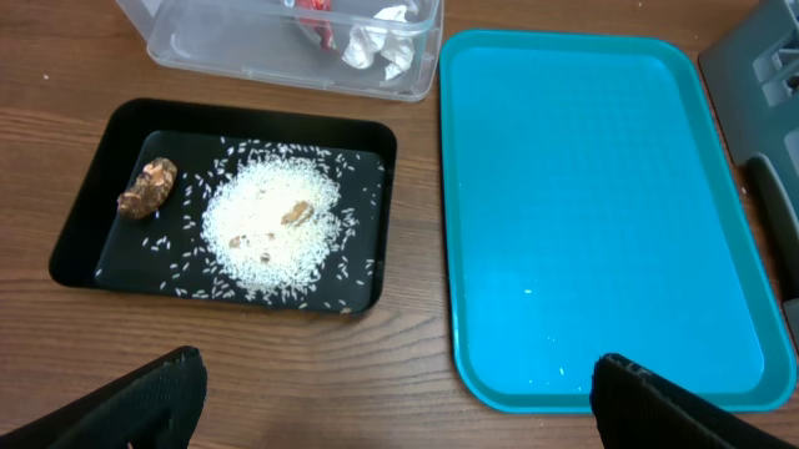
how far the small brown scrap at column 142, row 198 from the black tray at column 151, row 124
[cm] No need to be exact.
Roughly 9 cm.

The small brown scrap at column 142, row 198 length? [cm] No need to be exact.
Probably 6 cm.

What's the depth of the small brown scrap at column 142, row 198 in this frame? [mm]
Looks like 358 mm.

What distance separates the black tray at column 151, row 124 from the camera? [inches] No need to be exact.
The camera is 16 in from the black tray at column 151, row 124.

